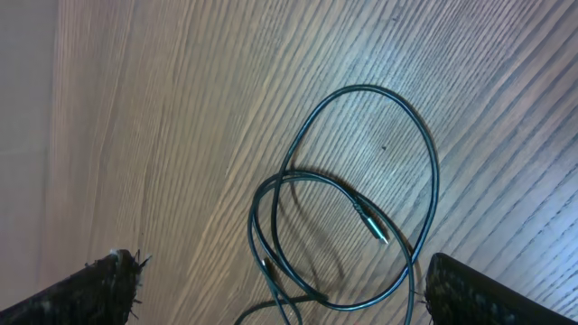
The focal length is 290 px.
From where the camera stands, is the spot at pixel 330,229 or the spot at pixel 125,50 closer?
The spot at pixel 330,229
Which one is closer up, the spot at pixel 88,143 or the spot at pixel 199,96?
The spot at pixel 199,96
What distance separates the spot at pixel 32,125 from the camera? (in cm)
About 49.3 cm
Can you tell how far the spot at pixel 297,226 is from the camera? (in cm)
About 29.4 cm
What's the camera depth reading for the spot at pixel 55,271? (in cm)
About 62.0 cm
